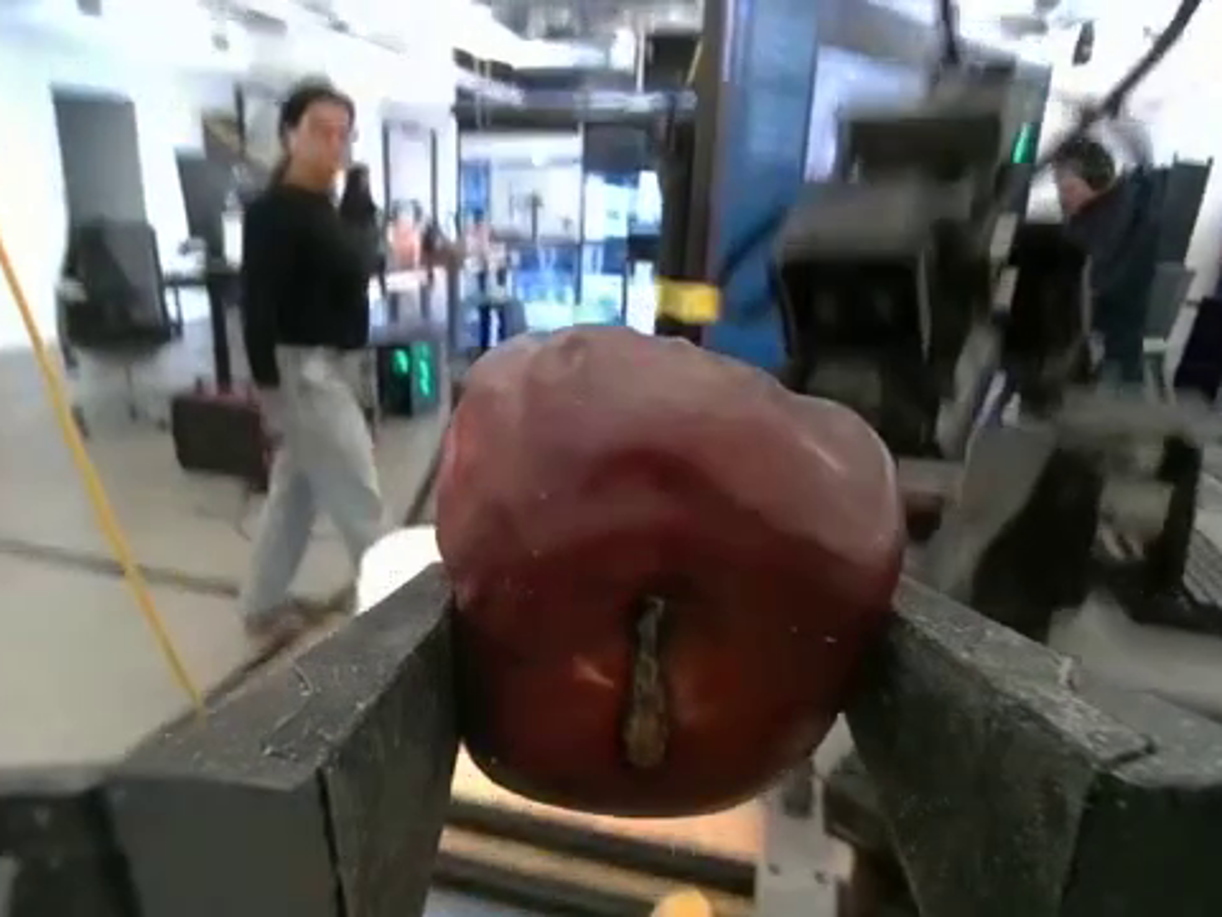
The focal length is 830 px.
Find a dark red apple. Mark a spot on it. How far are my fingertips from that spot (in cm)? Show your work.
Where the fingertips would meet: pixel (655, 610), depth ≈ 11.0 cm
Dark red apple: pixel (663, 513), depth ≈ 8.5 cm
Ahead = object depth - fingertip depth = 8.5 - 11.0 = -2.5 cm
Right of the fingertips ≈ -0.1 cm
Down from the fingertips ≈ -1.4 cm
Distance = √(ahead² + right² + down²) = √((-2.5)² + (-0.1)² + (-1.4)²) = 2.9 cm
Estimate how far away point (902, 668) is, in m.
0.090
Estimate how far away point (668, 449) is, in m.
0.086
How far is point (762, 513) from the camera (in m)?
0.085
